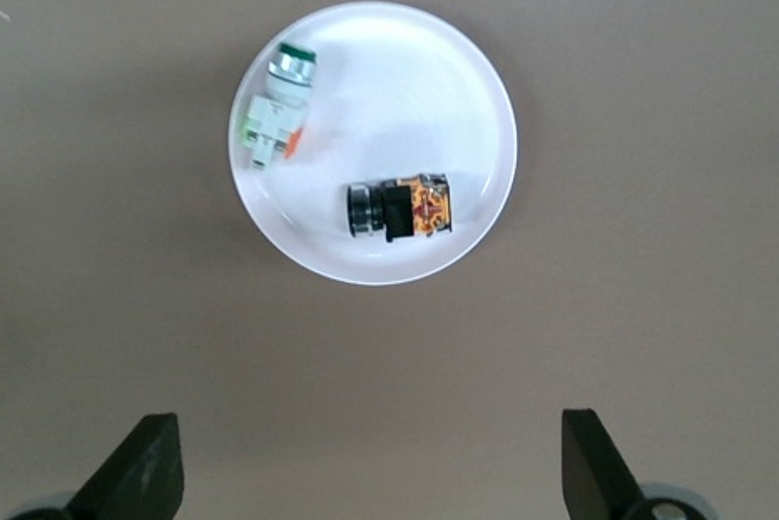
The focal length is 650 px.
Is the small pale plate at <412, 101> left or right of the robot hand?
=> right
How much more must the gripper move forward for its fingers to be level with the small pale plate at <412, 101>, in cm?
=> about 27.2 cm
Determine the vertical component, in the gripper camera image, of the small pale plate at <412, 101>'s offset from the gripper's pointing line. Use cm.
=> 8.6 cm up
